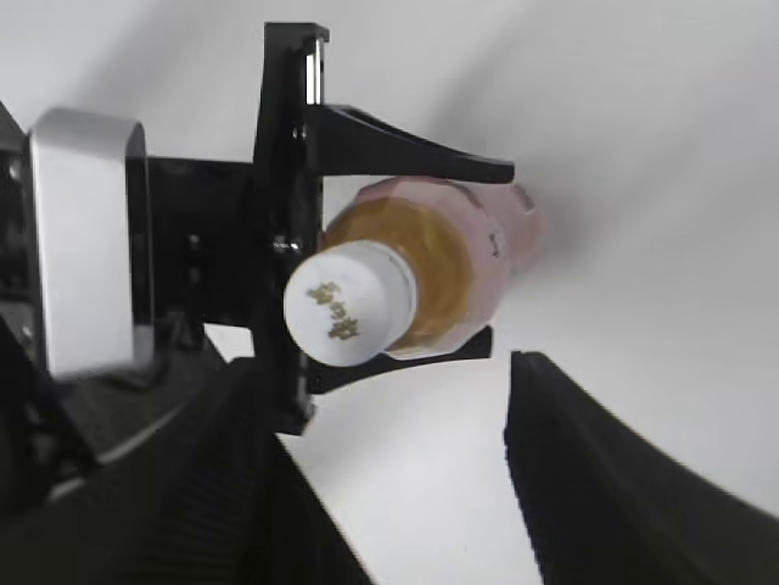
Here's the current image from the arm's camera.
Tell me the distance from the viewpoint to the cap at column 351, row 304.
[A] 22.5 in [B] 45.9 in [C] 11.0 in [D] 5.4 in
[D] 5.4 in
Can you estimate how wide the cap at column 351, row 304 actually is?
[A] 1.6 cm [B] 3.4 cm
[B] 3.4 cm
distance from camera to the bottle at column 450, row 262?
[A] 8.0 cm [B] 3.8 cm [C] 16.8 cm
[C] 16.8 cm
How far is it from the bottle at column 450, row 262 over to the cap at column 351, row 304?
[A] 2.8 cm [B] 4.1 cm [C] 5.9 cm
[B] 4.1 cm
